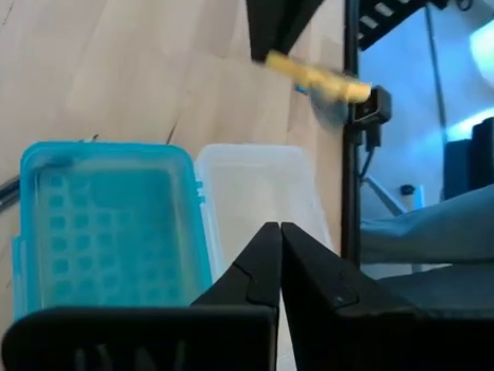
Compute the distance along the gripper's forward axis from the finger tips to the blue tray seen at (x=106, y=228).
Something like 16.3 centimeters.

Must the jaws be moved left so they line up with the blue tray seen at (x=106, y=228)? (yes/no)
Yes

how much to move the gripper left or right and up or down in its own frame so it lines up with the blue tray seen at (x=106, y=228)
Go 12.9 centimeters to the left and 7.9 centimeters down.

